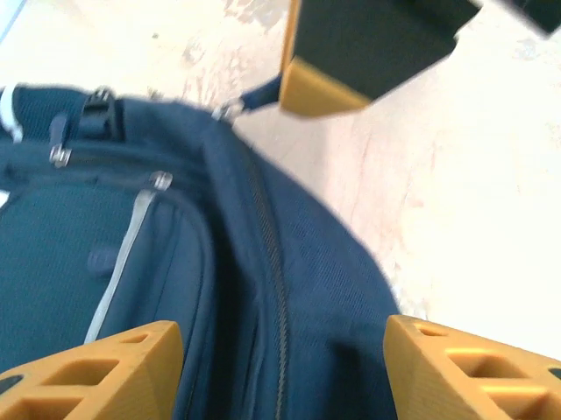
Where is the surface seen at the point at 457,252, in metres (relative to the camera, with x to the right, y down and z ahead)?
(0.100, 0.024, 0.190)

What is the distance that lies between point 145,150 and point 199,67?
17.6cm

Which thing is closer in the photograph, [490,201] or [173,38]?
[490,201]

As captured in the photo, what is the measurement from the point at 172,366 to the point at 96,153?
0.474ft

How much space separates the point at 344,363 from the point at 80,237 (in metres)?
0.14

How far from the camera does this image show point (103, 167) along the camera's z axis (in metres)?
0.19

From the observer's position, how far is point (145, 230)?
0.16m

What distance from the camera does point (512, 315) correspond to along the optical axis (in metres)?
0.17

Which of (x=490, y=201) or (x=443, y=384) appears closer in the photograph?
(x=443, y=384)

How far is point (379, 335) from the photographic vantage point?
110 millimetres

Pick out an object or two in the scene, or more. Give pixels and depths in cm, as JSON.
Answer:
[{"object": "backpack", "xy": [263, 289], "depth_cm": 10.8}]

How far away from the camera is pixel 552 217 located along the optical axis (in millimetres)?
182

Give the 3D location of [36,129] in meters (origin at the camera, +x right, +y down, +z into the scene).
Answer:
(-0.156, -0.053, 0.220)

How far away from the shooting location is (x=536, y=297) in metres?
0.17

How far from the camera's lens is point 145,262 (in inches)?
6.03

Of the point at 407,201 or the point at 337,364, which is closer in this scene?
the point at 337,364

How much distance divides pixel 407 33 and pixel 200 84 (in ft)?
0.83

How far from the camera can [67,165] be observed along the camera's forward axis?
19.6 centimetres
